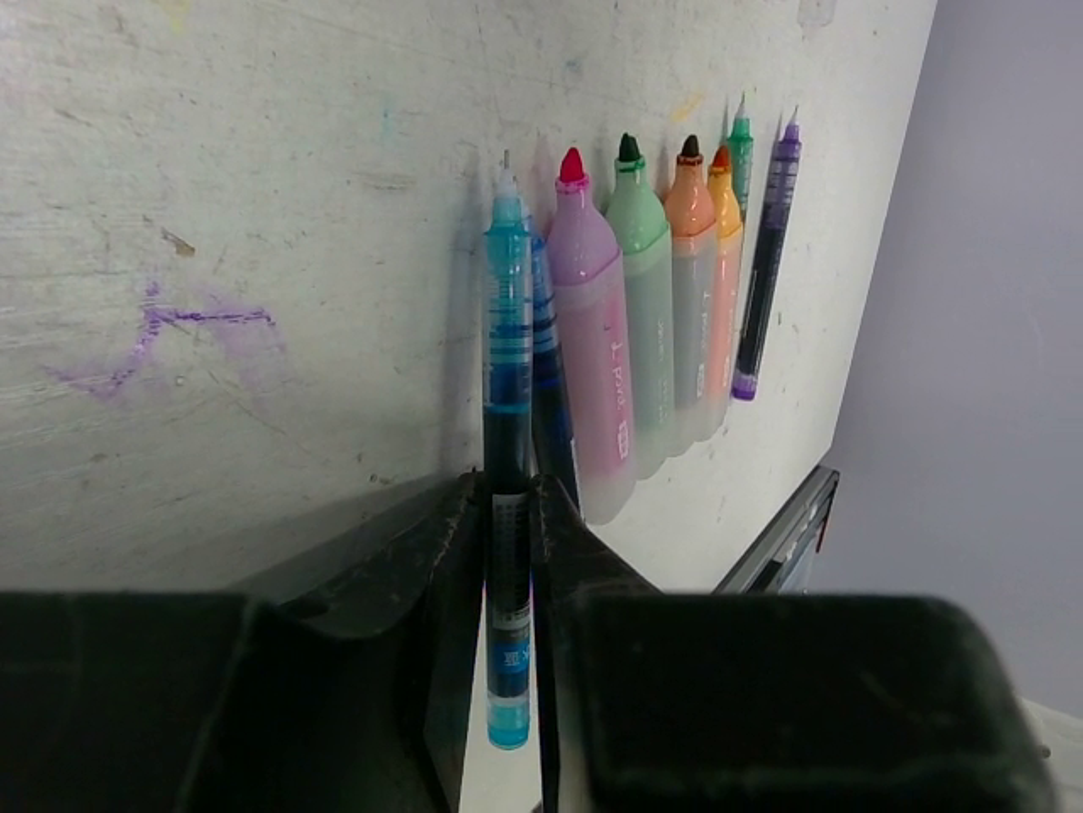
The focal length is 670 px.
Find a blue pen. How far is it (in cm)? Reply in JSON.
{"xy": [510, 326], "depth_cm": 12.9}
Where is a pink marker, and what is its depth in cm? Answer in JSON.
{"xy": [584, 253], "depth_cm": 14.5}
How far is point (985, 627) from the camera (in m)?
0.614
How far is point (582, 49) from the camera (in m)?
0.144
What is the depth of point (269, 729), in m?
0.042
